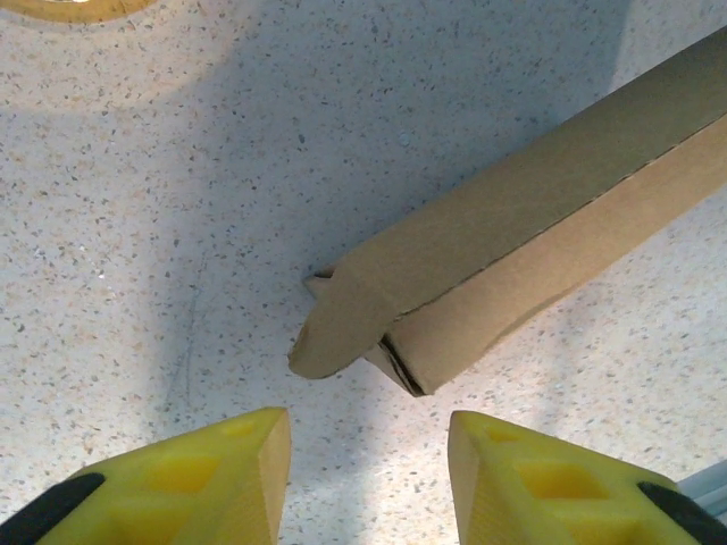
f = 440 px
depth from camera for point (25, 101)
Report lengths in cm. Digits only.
23.8
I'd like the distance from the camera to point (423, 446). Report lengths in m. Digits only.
0.277
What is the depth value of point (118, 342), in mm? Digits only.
244
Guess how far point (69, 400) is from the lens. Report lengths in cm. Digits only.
23.9
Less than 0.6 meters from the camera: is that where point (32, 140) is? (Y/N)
Y
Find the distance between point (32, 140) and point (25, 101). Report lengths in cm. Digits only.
2.1
